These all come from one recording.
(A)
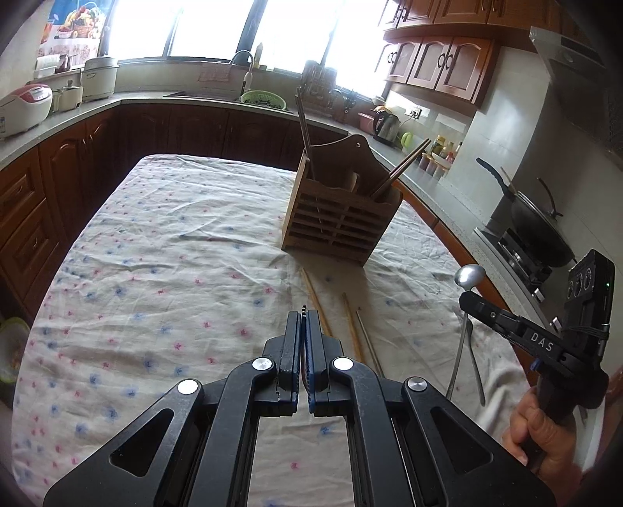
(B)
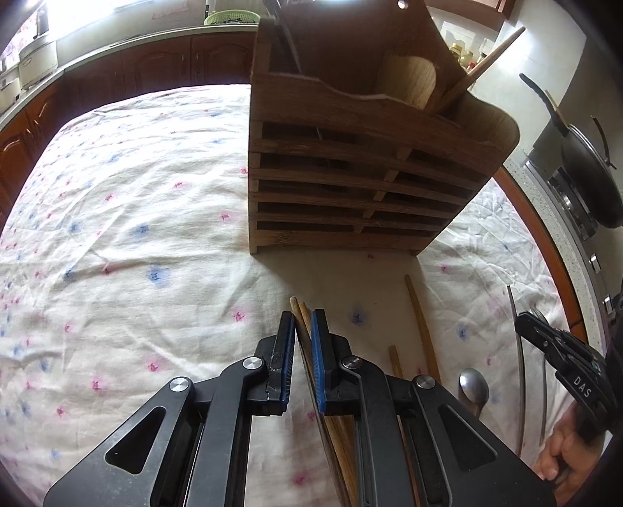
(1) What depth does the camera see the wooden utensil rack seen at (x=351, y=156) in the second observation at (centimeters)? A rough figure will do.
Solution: About 10 centimetres from the camera.
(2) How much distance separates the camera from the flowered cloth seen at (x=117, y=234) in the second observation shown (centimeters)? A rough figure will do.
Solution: About 14 centimetres from the camera.
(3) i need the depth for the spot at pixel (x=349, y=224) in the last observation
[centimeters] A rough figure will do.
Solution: I'd estimate 14 centimetres.
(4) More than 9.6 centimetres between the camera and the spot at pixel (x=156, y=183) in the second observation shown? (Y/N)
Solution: Y
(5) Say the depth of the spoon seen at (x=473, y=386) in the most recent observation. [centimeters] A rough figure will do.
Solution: It's about 13 centimetres away.
